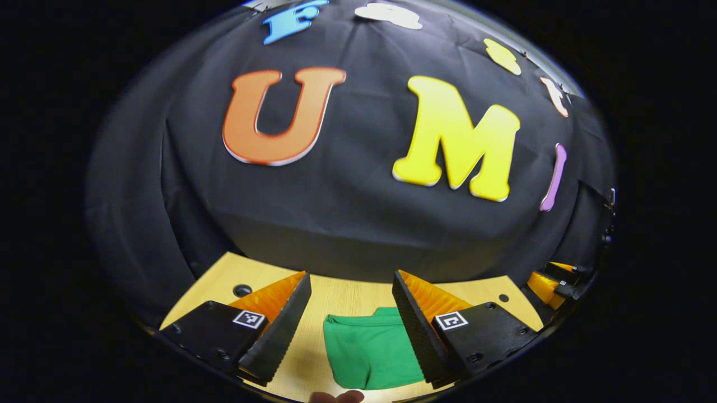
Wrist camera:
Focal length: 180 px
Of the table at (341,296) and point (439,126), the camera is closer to point (439,126).
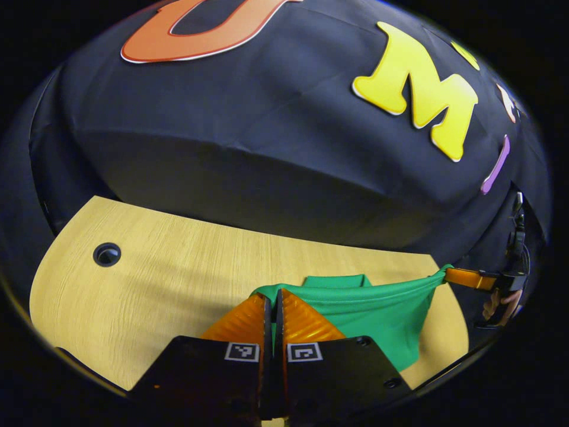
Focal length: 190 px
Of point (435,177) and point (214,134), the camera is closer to point (214,134).
